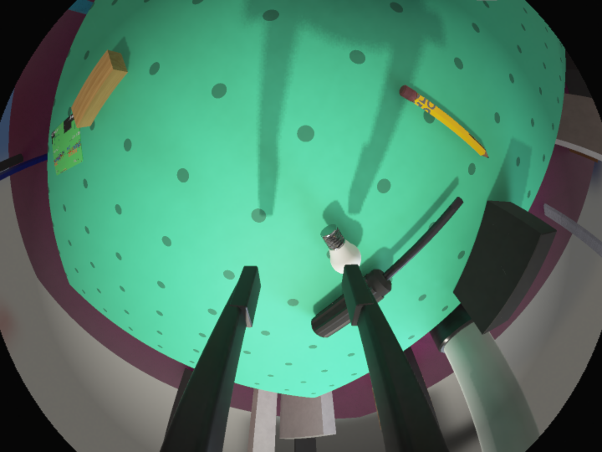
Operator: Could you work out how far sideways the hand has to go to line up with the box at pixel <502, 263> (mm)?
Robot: My estimate is 169 mm to the right.
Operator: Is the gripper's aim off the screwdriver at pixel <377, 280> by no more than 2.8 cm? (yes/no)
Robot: no
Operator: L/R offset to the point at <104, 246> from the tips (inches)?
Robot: Looks like 8.4 in to the left.
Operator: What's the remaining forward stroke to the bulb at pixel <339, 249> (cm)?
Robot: 1.7 cm.
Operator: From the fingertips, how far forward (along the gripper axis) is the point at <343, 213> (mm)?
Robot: 33 mm or so.
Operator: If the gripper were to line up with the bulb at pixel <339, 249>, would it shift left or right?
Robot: The bulb at pixel <339, 249>? right.
